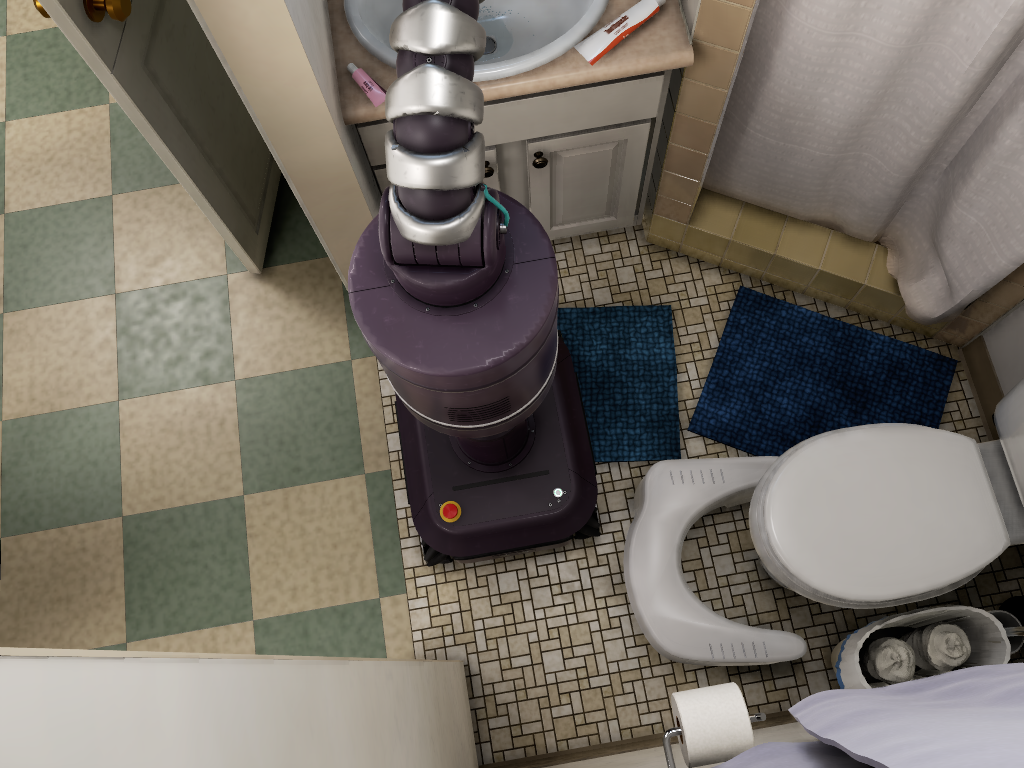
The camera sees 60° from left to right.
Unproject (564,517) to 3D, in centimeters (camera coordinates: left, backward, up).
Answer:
(-11.6, -194.6, -29.6)

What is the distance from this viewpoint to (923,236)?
2.033 m

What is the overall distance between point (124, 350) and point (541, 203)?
1.178 m

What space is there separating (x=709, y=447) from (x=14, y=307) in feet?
6.148

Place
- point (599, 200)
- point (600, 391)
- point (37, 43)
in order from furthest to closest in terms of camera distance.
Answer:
point (37, 43) → point (600, 391) → point (599, 200)

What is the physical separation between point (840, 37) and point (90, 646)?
81.56 inches

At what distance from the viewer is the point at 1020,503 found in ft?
5.670

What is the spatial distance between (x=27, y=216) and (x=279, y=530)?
46.32 inches

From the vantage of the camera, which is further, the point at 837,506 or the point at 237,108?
the point at 237,108

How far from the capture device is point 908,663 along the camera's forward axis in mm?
1763

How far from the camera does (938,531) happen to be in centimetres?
167.7

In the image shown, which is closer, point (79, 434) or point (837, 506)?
point (837, 506)

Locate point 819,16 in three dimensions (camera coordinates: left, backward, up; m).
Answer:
(-0.523, -1.495, 0.625)

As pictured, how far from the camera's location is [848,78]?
1622 millimetres

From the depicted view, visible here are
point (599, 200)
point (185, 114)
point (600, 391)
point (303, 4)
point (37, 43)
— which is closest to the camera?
point (303, 4)

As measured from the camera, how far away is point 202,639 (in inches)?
81.94

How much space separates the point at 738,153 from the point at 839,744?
164.7 centimetres

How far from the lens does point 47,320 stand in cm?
235.2

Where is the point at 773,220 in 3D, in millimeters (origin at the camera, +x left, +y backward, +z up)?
(-647, -2175, 405)

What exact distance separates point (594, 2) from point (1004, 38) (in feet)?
2.233

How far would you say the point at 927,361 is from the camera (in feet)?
7.211

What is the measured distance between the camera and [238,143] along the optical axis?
213.3 cm

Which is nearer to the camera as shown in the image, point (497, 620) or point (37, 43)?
point (497, 620)
